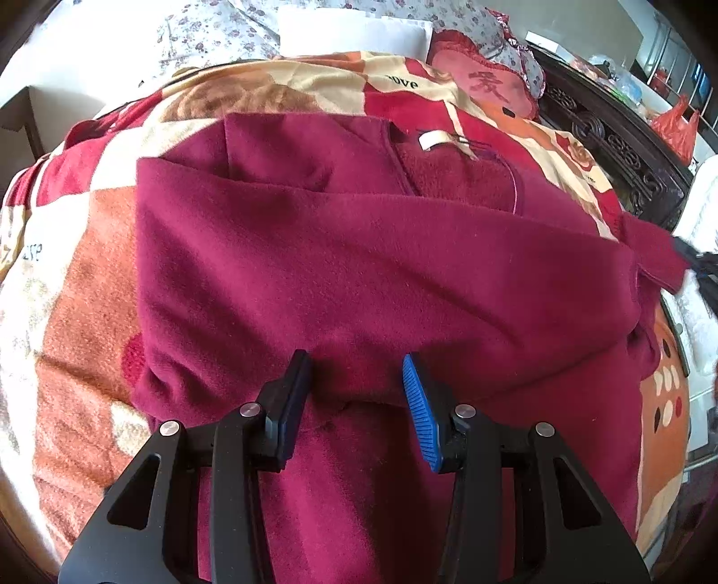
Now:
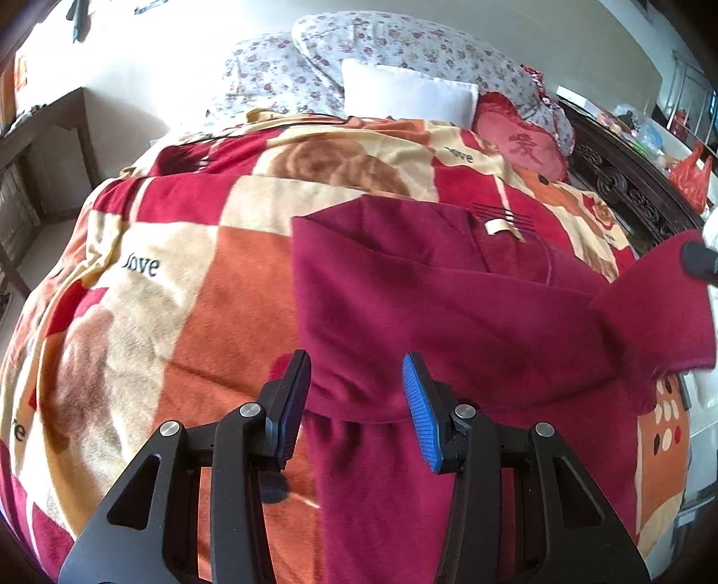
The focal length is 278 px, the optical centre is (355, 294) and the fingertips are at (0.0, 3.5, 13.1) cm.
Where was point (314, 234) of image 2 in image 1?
[153, 174]
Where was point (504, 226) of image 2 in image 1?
[447, 138]
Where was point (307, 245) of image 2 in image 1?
[144, 189]
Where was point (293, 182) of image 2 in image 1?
[170, 123]
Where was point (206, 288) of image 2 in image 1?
[73, 265]
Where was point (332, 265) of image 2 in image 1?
[173, 210]
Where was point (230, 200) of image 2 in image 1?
[103, 159]
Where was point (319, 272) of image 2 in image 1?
[161, 221]
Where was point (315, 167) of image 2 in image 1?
[209, 106]
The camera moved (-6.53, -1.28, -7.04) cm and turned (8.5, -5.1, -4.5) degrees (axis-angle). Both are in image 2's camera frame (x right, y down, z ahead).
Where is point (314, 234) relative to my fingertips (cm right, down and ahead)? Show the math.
In image 1: (153, 174)
Lens distortion: too large to triangulate
Depth by eye ≈ 20.7 cm
Right of the camera = (x - centre x) × depth / focal length = (314 - 355) × 20.7 / 278 = -3.1 cm
Down from the camera = (y - centre y) × depth / focal length = (234 - 294) × 20.7 / 278 = -4.5 cm
Offset = (right, down, depth) - fingertips = (-3.1, -4.5, 20.7) - (0.0, 3.5, 13.1) = (-3.1, -8.0, 7.6) cm
Would the fingertips close on that exact spot? no
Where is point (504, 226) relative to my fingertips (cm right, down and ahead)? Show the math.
In image 1: (447, 138)
Lens distortion: too large to triangulate
Depth by eye ≈ 25.8 cm
Right of the camera ≈ 15.8 cm
Down from the camera ≈ -7.2 cm
Offset = (right, down, depth) - fingertips = (15.8, -7.2, 25.8) - (0.0, 3.5, 13.1) = (15.8, -10.7, 12.7) cm
Would the fingertips close on that exact spot? no
